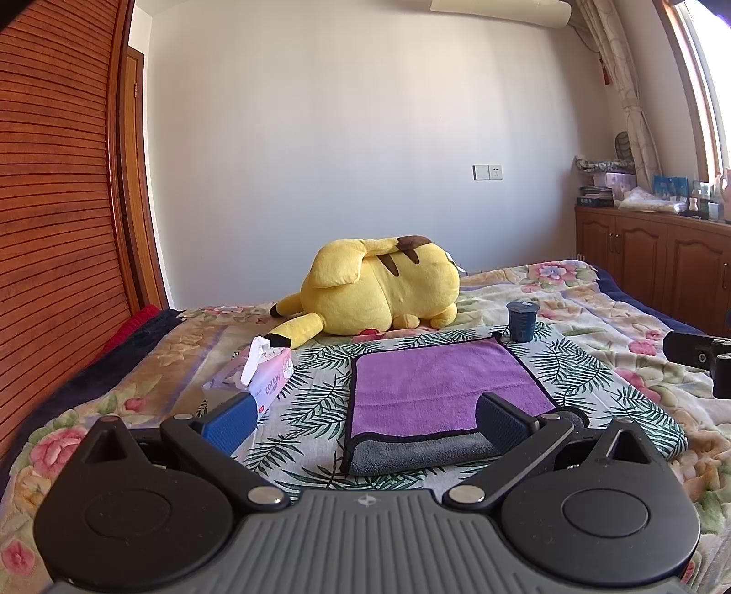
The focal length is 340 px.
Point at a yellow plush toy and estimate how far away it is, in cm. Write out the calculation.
Position in the image: (379, 288)
Edge pixels: (300, 289), (459, 282)
Size in the image = √((459 - 300)² + (289 - 282)²) = 159 px
Actual size ≈ 37.5 cm
Distance = focal length · actual size / size in the image = 340 · 37.5 / 159 = 80.2 cm
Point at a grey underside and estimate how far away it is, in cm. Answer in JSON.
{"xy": [411, 453], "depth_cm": 34.7}
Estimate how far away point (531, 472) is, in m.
0.067
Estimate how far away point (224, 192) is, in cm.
163.9
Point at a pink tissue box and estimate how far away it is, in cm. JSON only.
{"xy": [265, 379], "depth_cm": 47.6}
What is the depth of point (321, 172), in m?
1.638
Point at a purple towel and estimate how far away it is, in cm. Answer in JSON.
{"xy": [438, 389], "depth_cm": 48.4}
